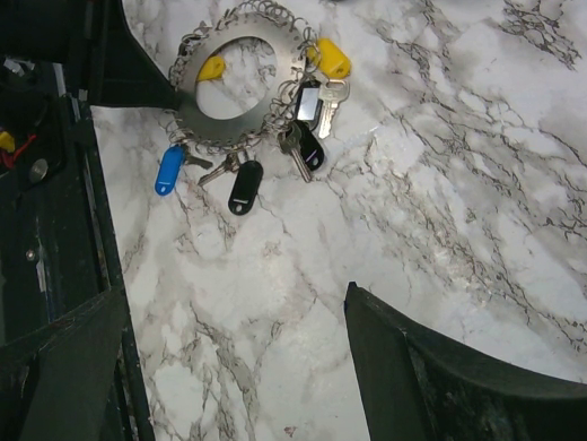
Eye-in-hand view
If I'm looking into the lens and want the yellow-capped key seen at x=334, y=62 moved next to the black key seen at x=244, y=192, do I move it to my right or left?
right
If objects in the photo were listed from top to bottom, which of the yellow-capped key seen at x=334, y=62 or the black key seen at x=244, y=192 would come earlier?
the yellow-capped key
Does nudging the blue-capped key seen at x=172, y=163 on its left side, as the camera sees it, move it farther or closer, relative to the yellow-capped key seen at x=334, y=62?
closer
